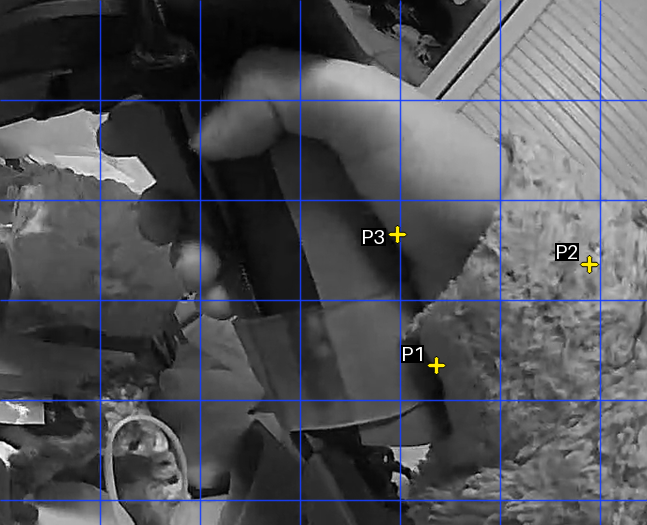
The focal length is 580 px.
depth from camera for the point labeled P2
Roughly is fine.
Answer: Maybe 0.12 metres.
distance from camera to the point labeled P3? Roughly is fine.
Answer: Looks like 0.14 metres.
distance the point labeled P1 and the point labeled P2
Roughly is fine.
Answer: The distance is about 0.04 metres.
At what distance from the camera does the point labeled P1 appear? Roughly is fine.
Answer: 0.14 metres from the camera.
